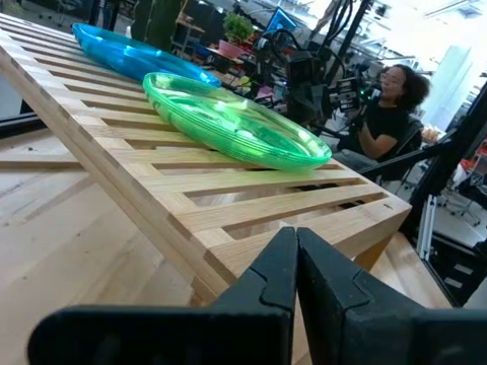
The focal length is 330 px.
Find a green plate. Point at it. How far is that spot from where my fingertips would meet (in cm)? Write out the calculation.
Where the fingertips would meet: pixel (299, 242), depth ≈ 11.0 cm
Green plate: pixel (198, 115), depth ≈ 21.8 cm
Ahead = object depth − fingertip depth = 21.8 − 11.0 = 10.8 cm
Right of the fingertips ≈ -5.7 cm
Down from the fingertips ≈ -6.6 cm
Total distance = √(ahead² + right² + down²) = √(10.8² + (-5.7)² + (-6.6)²) = 13.9 cm
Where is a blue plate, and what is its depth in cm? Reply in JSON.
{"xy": [135, 59], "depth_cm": 31.8}
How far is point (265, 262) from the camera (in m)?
0.077
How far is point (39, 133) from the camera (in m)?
0.499
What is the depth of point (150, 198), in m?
0.133
